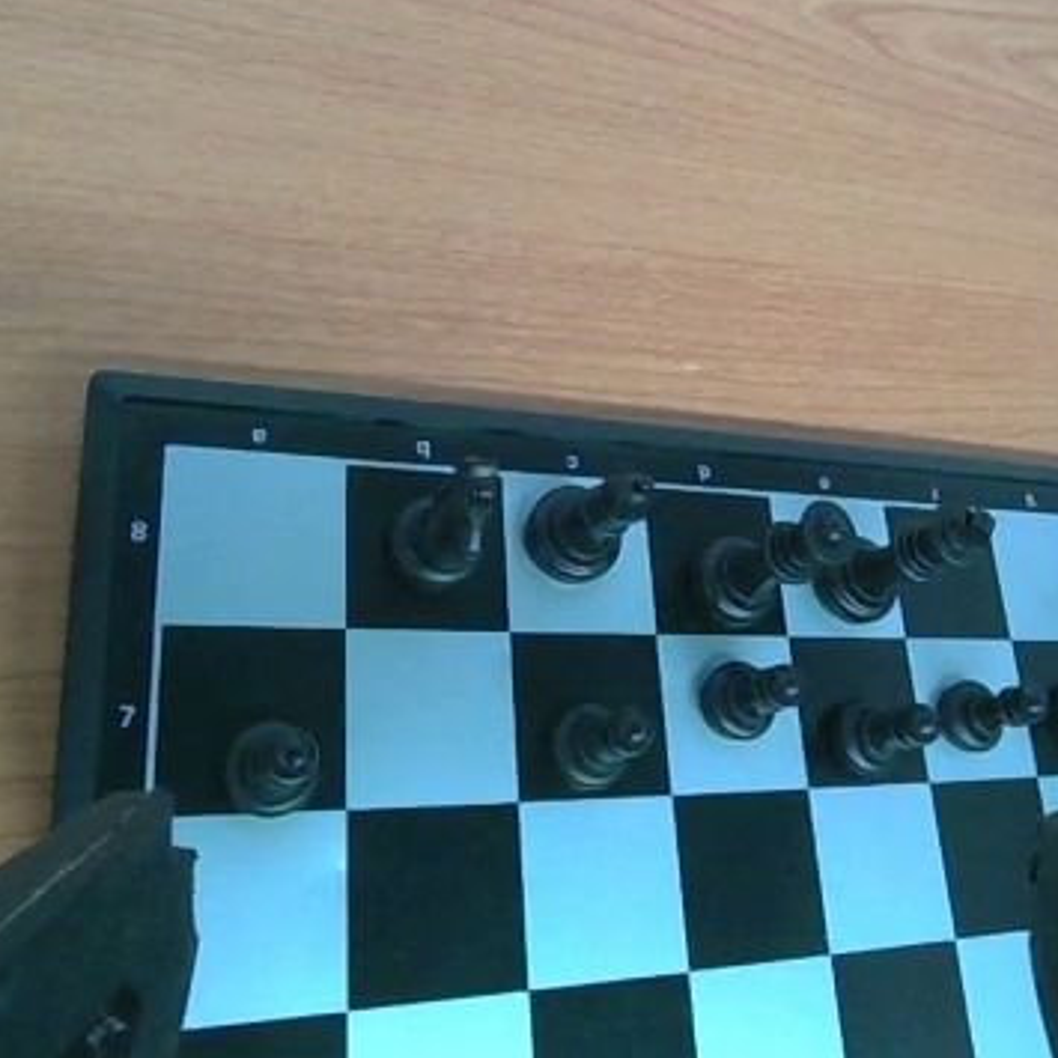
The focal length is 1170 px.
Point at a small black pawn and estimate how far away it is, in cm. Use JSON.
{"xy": [272, 755], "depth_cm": 18.1}
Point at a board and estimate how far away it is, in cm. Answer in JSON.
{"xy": [749, 949], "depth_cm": 22.0}
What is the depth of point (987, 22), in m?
0.39
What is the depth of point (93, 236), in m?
0.23
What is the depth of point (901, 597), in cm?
26.6
